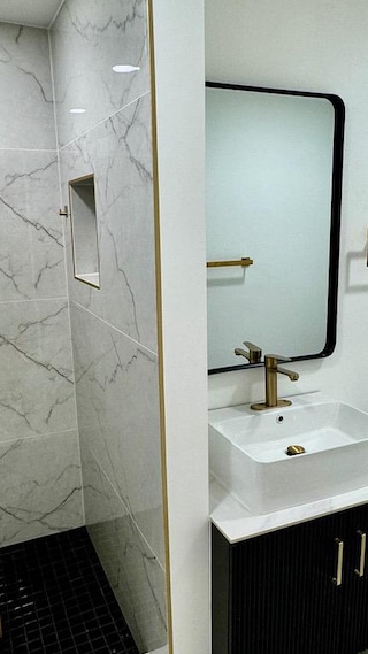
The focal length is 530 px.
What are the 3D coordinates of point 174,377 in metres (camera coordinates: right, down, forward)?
(-0.02, 0.13, 1.33)

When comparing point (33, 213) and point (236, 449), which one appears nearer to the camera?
point (236, 449)

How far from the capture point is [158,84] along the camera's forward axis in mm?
1201

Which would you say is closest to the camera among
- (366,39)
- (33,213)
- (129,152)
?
(129,152)

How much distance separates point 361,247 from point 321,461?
35.1 inches

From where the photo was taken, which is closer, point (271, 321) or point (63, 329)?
point (271, 321)

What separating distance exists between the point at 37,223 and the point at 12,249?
0.15 m

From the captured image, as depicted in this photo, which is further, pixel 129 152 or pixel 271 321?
pixel 271 321

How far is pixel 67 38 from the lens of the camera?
1904mm

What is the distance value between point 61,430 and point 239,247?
1.25 m

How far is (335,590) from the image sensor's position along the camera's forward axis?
5.08 ft

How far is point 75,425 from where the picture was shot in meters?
2.48

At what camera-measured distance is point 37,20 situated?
6.82 ft

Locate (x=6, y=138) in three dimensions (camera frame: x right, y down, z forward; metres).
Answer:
(-0.71, -0.75, 2.16)

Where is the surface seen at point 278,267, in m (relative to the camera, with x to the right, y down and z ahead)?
(0.34, -0.21, 1.85)

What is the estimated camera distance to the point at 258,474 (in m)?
1.42

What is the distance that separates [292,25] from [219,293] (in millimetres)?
907

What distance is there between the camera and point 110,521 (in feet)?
6.72

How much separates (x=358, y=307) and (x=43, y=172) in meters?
1.40

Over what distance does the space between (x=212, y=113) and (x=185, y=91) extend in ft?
1.52

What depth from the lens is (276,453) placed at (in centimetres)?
176

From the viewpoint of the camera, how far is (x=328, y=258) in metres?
1.92

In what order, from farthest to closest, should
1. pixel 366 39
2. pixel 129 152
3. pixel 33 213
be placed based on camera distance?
pixel 33 213 → pixel 366 39 → pixel 129 152
